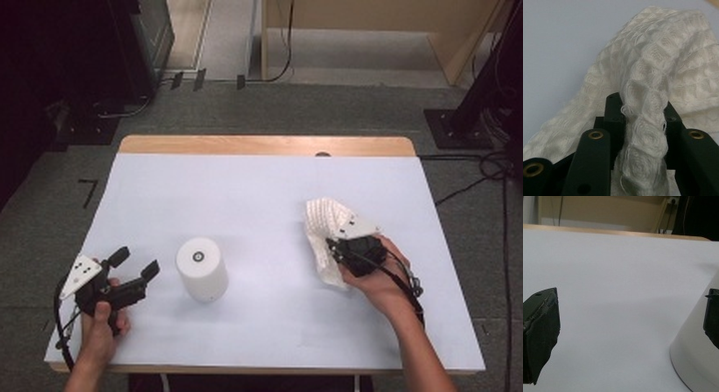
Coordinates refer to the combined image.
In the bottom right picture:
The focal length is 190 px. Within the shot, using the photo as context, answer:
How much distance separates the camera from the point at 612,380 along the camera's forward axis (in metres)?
0.155

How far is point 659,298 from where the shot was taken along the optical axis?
0.899 feet

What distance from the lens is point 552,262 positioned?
0.920ft

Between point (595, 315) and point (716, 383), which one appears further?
point (595, 315)

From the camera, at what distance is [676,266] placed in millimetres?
387

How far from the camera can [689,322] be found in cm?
16.8

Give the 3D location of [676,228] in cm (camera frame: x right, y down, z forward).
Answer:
(47.5, -55.9, 165.0)

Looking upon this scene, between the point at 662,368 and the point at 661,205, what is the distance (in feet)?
6.500

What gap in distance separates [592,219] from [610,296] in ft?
5.134

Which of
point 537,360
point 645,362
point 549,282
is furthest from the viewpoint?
point 549,282

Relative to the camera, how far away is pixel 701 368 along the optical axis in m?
0.153

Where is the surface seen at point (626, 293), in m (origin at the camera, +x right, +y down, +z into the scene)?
(0.008, -0.001, 0.263)

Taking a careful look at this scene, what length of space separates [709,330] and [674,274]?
27.0 centimetres

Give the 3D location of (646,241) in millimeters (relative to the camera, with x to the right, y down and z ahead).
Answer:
(63, -130, 471)

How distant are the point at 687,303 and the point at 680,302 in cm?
1.1

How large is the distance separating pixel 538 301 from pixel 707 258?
0.474 m

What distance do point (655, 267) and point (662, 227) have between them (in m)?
1.869

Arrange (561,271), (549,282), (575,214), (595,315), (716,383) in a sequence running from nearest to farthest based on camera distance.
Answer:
(716,383), (595,315), (549,282), (561,271), (575,214)

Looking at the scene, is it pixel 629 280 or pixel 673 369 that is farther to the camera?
pixel 629 280

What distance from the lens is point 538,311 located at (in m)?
0.076

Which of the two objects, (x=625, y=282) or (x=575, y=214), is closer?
(x=625, y=282)

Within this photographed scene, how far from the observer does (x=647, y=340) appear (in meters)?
0.201

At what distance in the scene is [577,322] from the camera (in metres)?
0.197
